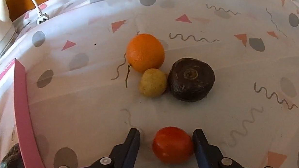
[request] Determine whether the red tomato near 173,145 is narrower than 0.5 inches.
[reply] no
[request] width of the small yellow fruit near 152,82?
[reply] Close to 1.0 inches.
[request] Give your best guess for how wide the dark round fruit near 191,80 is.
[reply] roughly 1.6 inches
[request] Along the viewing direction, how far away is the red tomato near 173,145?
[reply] Depth: 3.9 inches.
